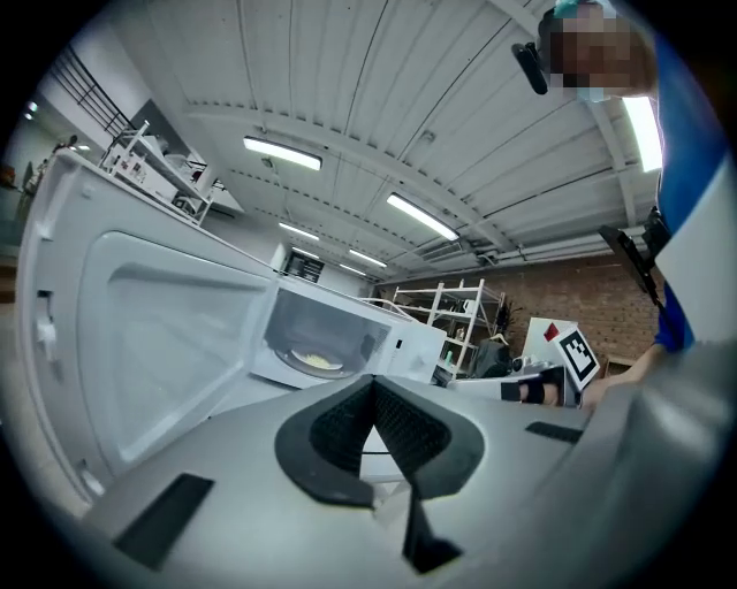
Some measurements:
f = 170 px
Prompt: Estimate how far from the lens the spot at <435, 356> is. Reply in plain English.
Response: Seen from the camera, the spot at <435, 356> lies at a depth of 40.4 centimetres.

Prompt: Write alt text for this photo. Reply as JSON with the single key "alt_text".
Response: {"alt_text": "Fisheye view past a dark gripper toward an open white microwave, with a person in blue at the right and ceiling lights overhead"}

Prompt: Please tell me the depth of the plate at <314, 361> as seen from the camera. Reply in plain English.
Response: From the lens, the plate at <314, 361> is about 43.4 centimetres away.

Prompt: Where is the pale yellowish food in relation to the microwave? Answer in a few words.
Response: Inside the microwave

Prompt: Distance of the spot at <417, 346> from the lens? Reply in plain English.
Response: The spot at <417, 346> sits 39.4 centimetres from the camera.

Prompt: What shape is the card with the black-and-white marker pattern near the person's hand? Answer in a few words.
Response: Roughly square

